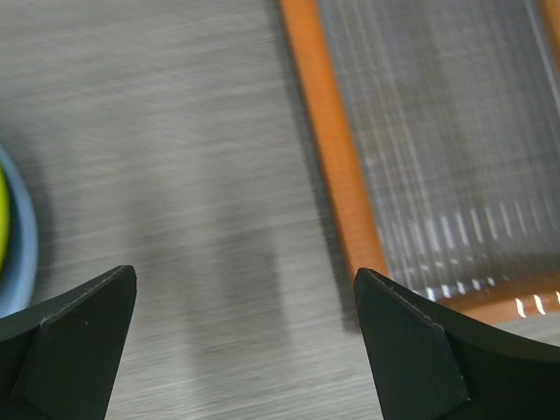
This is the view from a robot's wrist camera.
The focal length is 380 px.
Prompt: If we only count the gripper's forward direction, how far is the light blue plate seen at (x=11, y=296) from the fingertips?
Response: About 1.0 in

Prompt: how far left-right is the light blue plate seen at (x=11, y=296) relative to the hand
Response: Left by 5.1 in

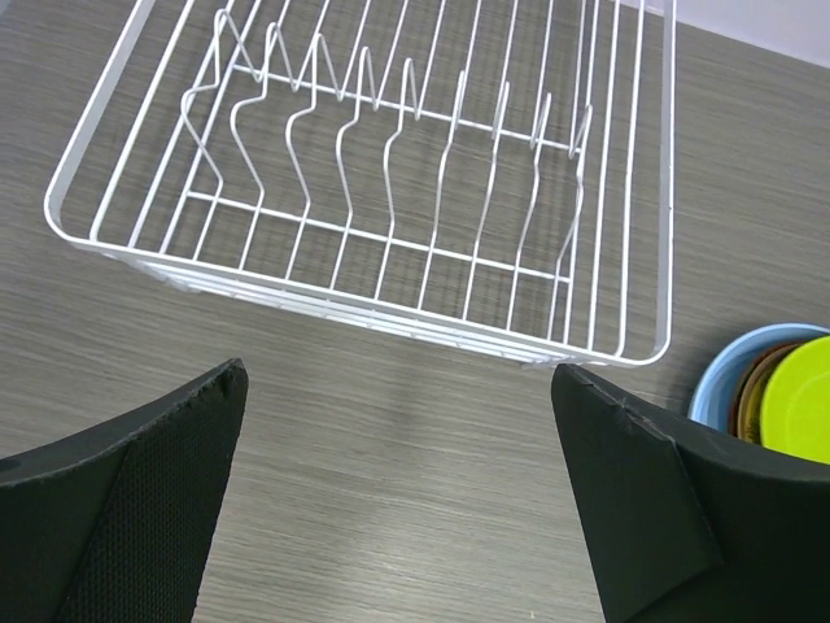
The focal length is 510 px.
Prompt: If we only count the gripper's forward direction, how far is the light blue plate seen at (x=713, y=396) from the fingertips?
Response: About 3.8 in

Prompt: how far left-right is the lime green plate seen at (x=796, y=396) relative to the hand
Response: Right by 10.6 in

